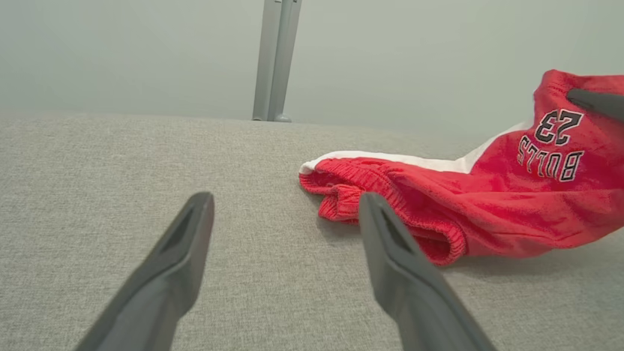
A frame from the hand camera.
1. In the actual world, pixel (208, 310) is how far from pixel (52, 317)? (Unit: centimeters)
The distance is about 8.4 cm.
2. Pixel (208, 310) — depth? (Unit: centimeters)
Somewhere near 20.7 cm.
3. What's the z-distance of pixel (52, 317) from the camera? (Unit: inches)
7.1 in from the camera.
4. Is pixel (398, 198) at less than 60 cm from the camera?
Yes
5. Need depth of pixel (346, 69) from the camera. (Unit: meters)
That's 0.780 m.
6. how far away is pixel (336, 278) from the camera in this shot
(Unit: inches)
Roughly 9.7 in.
